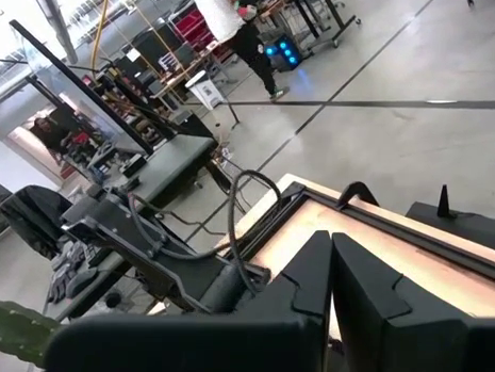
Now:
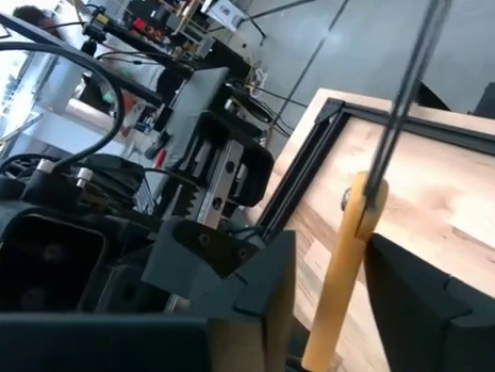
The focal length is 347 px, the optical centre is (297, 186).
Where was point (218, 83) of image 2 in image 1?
[201, 149]
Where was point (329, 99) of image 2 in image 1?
[294, 182]
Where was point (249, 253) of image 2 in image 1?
moved
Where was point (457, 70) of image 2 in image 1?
[395, 190]
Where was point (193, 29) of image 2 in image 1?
[171, 97]
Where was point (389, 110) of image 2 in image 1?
[338, 198]
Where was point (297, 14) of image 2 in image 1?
[271, 112]
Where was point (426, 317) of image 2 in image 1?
on the gripper
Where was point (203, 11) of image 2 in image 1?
[187, 86]
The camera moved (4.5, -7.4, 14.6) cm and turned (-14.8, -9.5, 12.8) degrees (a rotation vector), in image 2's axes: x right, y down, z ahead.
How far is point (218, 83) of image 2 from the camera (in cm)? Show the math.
Match in image 1: (201, 149)
Lens distortion: small
Corrected for the turn = (201, 149) rotated by (14.8, 9.5, -12.8) degrees = (241, 74)
Shift in x = 241 - 218 = 23 px
Pixels from centre = 241 - 297 = -56 px
Depth = (focal length * move right - pixels from centre * move ahead) / shift = (347 * 4.5 - (-56) * 14.6) / 23 = (1561.5 - (-817.6)) / 23 = 2379.1 / 23 = 103.4 cm
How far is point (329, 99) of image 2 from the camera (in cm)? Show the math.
Match in image 1: (294, 182)
Lens distortion: small
Corrected for the turn = (294, 182) rotated by (14.8, 9.5, -12.8) degrees = (342, 84)
Shift in y = 84 - 99 = -15 px
Pixels from centre = 84 - 186 = -102 px
Depth = (focal length * move down - pixels from centre * move ahead) / shift = (347 * (-7.4) - (-102) * 14.6) / (-15) = (-2567.8 - (-1489.2)) / (-15) = -1078.6 / (-15) = 71.9 cm
